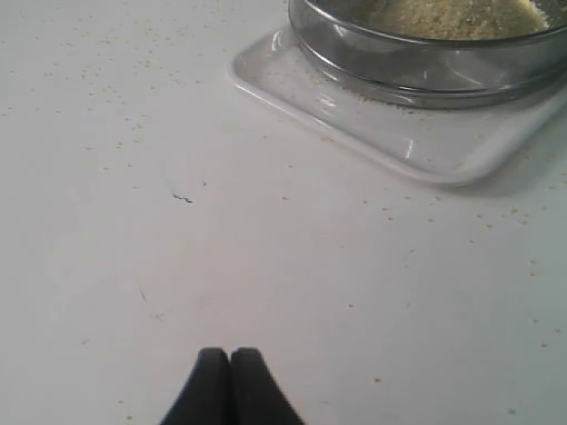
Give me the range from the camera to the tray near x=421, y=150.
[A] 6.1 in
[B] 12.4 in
B
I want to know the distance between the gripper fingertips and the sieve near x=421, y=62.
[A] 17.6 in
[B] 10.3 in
B
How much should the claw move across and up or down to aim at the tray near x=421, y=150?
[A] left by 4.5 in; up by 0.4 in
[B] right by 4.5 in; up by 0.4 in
B
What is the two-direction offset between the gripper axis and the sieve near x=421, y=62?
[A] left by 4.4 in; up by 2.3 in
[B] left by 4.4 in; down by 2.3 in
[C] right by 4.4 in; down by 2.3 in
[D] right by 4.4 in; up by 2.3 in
D
